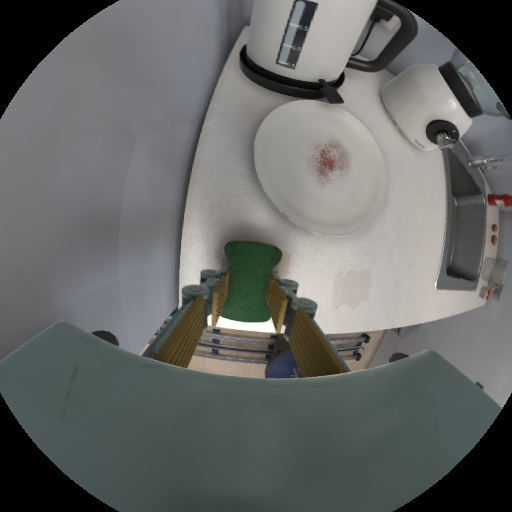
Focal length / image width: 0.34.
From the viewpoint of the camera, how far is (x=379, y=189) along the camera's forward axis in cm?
19.8

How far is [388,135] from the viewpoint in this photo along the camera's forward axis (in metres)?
0.196

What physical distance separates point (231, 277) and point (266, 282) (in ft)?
0.131

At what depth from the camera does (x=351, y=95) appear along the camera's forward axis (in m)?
0.181

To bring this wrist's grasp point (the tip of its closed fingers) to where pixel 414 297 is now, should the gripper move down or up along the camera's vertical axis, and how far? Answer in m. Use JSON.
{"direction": "down", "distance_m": 0.054}

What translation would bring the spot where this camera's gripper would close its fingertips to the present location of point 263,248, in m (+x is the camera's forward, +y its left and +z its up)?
(-0.009, -0.017, 0.042)

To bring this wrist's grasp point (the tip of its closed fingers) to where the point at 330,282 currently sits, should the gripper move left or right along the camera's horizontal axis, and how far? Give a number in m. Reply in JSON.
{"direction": "right", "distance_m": 0.116}

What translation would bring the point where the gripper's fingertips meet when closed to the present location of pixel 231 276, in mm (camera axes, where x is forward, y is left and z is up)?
(-3, 18, 11)

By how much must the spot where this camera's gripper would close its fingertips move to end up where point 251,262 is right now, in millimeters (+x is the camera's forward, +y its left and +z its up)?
(-7, -4, 27)

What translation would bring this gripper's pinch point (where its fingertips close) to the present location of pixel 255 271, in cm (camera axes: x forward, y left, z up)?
(-0.6, -0.8, 1.7)

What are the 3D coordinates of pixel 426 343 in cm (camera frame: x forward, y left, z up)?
(79.9, -138.3, -71.0)

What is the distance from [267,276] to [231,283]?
0.041m

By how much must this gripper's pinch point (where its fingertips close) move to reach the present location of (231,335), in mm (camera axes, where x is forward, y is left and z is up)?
(1022, 176, -566)

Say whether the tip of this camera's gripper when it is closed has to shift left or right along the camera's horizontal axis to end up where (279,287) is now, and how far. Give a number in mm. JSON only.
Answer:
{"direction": "right", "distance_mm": 30}

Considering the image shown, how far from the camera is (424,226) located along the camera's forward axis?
22.9 cm

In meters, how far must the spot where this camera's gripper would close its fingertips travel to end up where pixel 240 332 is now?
1.186

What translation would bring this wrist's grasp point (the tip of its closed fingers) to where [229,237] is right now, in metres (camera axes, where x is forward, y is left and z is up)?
(0.019, 0.024, 0.057)

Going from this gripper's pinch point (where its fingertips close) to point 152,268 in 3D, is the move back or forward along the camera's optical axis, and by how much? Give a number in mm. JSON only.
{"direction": "back", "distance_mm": 46}

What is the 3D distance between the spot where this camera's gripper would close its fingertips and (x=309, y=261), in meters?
0.090

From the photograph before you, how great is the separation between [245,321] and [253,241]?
96 millimetres
